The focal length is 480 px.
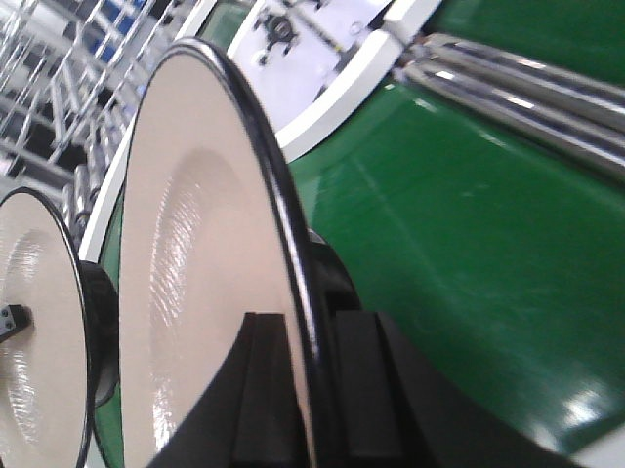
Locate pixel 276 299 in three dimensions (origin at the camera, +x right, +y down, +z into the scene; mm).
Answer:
(-10, 23, 137)

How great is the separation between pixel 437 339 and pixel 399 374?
1.107 feet

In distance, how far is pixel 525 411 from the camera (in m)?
0.331

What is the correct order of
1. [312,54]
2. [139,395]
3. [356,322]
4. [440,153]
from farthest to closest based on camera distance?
[312,54]
[440,153]
[139,395]
[356,322]

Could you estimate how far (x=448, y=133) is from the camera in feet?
1.671

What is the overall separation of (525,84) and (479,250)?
0.170 m

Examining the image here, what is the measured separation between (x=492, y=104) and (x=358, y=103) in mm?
204

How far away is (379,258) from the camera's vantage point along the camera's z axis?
49.2 cm

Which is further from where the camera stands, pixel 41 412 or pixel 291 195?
pixel 41 412

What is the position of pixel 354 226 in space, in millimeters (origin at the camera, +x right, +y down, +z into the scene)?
(50, 9, 545)

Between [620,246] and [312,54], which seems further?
[312,54]

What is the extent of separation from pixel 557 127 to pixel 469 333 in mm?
188

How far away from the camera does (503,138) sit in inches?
17.76

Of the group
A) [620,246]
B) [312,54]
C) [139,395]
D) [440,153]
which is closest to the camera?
[139,395]

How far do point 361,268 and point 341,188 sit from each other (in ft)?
0.443

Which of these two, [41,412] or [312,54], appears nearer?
[41,412]

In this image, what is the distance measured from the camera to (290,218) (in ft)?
0.360

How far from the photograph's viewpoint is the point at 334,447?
78mm

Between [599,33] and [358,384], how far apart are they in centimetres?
46.2

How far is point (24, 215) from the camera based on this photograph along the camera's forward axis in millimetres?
377

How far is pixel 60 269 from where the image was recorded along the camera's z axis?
0.333 m

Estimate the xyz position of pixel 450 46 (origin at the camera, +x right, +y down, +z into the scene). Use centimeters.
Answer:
(16.1, -20.0, 55.9)

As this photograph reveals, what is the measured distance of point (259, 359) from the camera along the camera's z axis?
0.311 feet
